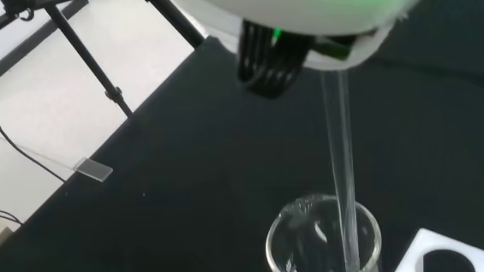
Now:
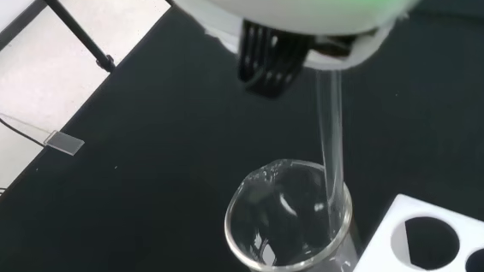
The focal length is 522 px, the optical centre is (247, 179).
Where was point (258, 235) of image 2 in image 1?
[290, 260]
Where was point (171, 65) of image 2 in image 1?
[196, 102]
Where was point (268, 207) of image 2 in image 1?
[302, 234]
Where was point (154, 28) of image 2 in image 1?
[179, 68]
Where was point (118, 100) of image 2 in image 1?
[145, 132]
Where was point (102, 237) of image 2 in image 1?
[131, 259]
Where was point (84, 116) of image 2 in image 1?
[112, 146]
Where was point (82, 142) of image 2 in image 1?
[111, 169]
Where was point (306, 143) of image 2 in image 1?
[324, 180]
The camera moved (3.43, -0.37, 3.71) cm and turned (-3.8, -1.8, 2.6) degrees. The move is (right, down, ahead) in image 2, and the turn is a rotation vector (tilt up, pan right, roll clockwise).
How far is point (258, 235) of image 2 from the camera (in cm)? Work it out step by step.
Match in image 1: (290, 260)
Lens distortion: small
Without the rotation = (290, 260) rotated by (3.8, 1.8, -2.6) degrees = (309, 223)
Disparity in x = 309 - 258 = 51 px
Pixels from centre = 309 - 247 = 62 px
Depth = (focal length · move right - pixels from centre · move ahead) / disparity = (522 · 3.43 - 62 · 3.71) / 51 = (1790.46 - 230.02) / 51 = 1560.44 / 51 = 30.6 cm
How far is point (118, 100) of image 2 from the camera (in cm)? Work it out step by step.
Match in image 1: (145, 132)
Lens distortion: small
Without the rotation = (145, 132) rotated by (3.8, 1.8, -2.6) degrees = (158, 102)
Disparity in x = 158 - 118 = 40 px
Pixels from centre = 158 - 247 = -89 px
Depth = (focal length · move right - pixels from centre · move ahead) / disparity = (522 · 3.43 - (-89) · 3.71) / 40 = (1790.46 - (-330.19)) / 40 = 2120.65 / 40 = 53.0 cm
